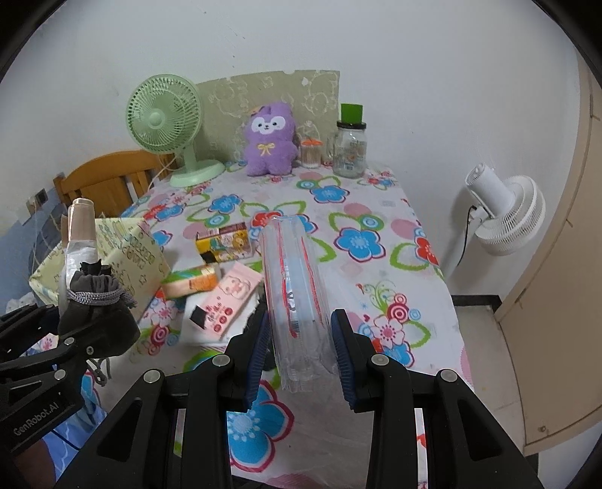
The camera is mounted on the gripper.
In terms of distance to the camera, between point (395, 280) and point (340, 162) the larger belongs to point (340, 162).
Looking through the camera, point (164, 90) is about 0.355m away.
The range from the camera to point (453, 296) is 1.000m.
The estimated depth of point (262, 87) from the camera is 0.530m.
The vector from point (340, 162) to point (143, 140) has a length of 0.510m.
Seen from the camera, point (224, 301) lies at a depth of 0.237m.
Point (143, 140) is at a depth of 0.435m.
